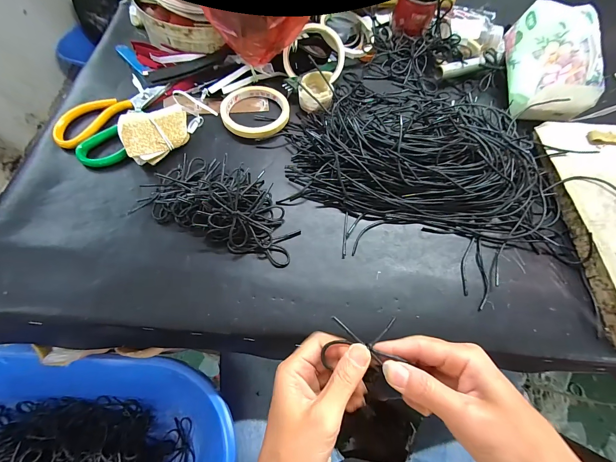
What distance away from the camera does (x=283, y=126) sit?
0.39 metres

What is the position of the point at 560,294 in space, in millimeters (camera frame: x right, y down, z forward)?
(282, 71, 312)

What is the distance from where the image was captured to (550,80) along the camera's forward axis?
37.7 centimetres

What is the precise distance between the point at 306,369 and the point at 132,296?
19.2 cm

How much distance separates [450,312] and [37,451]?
0.59 meters

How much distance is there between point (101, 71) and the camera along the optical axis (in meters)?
0.43

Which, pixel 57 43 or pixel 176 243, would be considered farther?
pixel 57 43

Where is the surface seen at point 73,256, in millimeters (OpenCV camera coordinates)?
(-247, 27, 294)

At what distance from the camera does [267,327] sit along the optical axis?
0.28 m

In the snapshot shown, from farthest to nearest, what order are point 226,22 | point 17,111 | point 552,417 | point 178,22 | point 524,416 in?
point 17,111 > point 552,417 > point 178,22 > point 226,22 > point 524,416

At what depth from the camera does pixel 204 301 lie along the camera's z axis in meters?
0.29

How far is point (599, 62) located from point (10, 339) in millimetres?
760

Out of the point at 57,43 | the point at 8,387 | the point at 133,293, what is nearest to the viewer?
the point at 133,293

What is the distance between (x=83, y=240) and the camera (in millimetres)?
305

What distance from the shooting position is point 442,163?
1.162 feet

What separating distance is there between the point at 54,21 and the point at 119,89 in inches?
51.56

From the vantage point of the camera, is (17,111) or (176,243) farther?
(17,111)

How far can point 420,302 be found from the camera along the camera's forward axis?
0.30m

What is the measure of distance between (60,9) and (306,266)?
173.2cm

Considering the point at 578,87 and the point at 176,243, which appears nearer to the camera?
the point at 176,243

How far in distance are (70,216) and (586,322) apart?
0.58 metres

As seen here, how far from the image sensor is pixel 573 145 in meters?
0.39

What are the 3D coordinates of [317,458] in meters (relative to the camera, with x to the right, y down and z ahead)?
(0.006, 0.146, 0.178)
